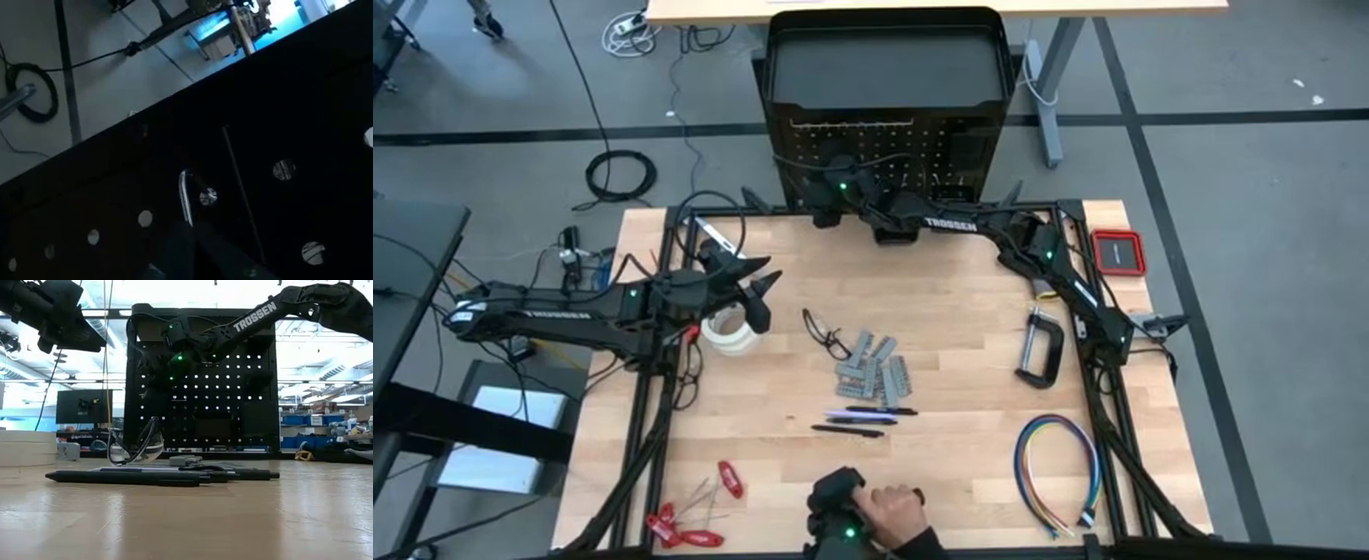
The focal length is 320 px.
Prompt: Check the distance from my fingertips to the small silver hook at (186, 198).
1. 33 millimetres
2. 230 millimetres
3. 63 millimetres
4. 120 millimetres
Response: 1. 33 millimetres

